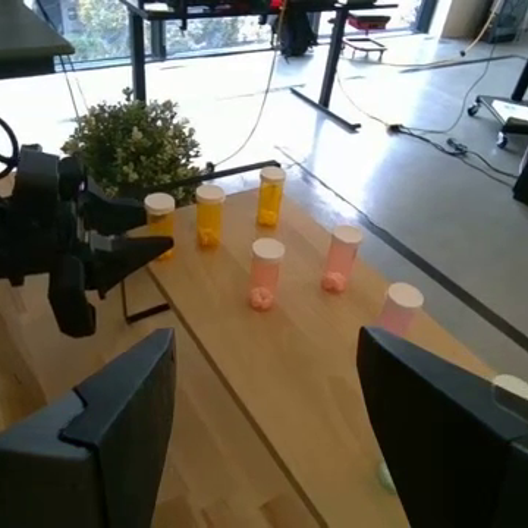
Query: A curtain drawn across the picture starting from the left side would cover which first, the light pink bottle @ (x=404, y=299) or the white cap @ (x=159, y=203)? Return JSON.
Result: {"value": "the white cap"}
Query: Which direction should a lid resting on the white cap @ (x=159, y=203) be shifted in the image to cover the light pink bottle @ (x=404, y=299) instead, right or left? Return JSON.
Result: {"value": "right"}
